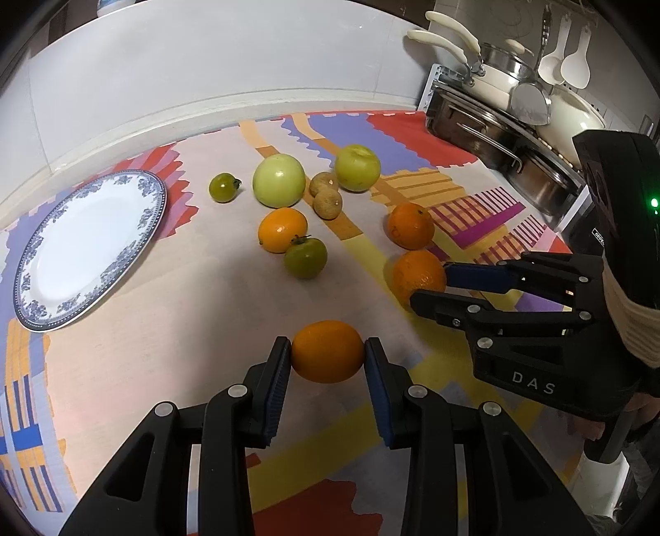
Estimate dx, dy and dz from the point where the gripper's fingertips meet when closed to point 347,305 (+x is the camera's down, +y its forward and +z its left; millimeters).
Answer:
(-17, 44, -14)

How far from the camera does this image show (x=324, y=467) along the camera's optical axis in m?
0.109

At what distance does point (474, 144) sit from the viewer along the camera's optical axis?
39.2cm

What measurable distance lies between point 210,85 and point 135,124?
0.119 meters

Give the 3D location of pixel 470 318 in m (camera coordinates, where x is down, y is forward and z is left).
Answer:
(0.019, 0.106, -0.068)

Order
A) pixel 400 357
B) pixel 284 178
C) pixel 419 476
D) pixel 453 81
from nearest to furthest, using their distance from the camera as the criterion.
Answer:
pixel 419 476 < pixel 400 357 < pixel 284 178 < pixel 453 81

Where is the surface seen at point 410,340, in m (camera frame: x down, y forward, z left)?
(0.042, 0.164, -0.057)

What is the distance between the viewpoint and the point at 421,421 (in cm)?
6.2

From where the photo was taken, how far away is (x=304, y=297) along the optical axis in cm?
17.3

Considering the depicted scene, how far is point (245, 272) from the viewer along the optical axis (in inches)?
7.00

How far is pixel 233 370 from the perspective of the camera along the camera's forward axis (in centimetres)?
13.5

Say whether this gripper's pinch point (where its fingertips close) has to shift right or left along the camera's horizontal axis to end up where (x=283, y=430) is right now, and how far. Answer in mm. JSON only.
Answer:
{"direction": "left", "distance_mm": 24}

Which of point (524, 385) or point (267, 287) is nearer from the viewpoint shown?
point (524, 385)

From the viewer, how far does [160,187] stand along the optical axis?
20.5cm

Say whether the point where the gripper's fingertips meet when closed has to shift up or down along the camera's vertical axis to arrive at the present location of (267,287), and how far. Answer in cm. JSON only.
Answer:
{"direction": "up", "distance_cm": 3.0}

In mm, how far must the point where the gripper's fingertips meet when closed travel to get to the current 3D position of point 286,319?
41

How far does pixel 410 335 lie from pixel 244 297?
11.7 centimetres

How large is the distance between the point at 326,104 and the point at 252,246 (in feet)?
1.097

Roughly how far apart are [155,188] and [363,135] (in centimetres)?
32.3

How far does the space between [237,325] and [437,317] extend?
12.1 cm

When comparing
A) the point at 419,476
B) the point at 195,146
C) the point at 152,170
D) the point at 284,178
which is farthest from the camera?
the point at 195,146

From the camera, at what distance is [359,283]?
0.187 meters

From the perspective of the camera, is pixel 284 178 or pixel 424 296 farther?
pixel 284 178

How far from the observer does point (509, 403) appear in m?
0.139

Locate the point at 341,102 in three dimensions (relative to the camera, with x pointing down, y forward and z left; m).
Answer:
(-0.321, 0.376, -0.024)

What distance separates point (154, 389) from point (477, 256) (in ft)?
0.984

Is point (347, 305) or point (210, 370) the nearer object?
point (210, 370)
